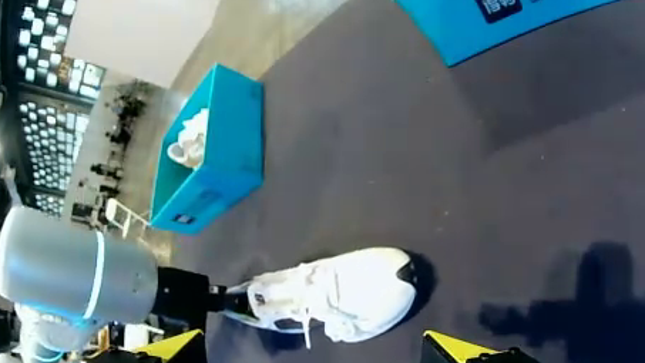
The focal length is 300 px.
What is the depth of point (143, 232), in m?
4.453
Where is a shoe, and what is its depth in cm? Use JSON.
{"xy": [356, 293], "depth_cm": 31.0}
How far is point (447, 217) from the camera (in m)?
0.321
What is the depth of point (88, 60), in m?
4.034
